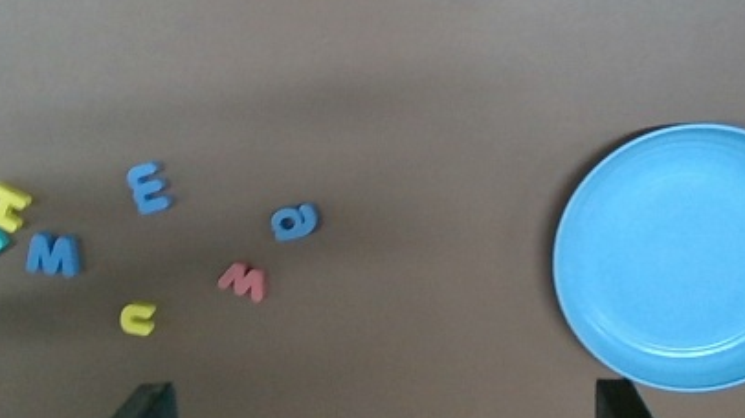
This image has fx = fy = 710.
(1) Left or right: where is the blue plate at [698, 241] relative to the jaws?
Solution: For the blue plate at [698, 241], it's right.
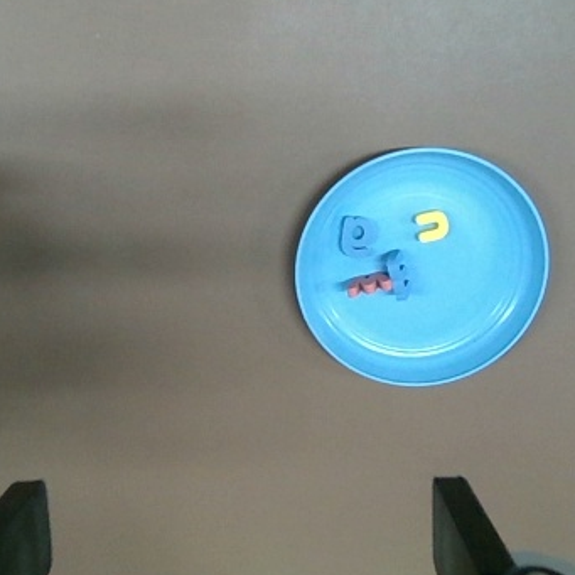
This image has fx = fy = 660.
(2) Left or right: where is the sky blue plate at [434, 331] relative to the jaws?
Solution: For the sky blue plate at [434, 331], it's right.
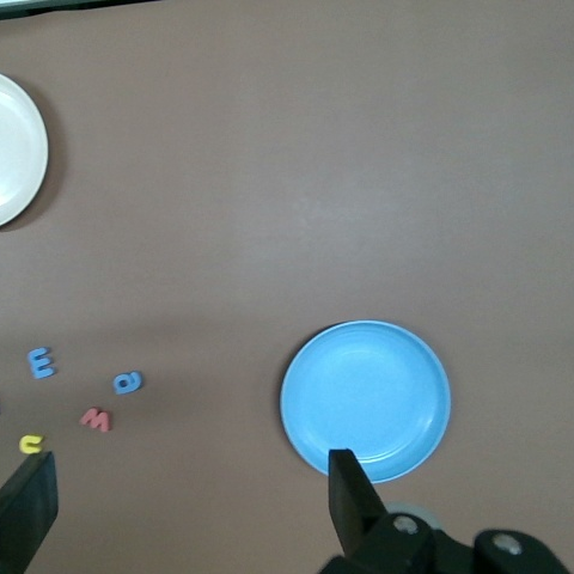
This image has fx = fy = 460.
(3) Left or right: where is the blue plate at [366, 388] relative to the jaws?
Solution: For the blue plate at [366, 388], it's right.
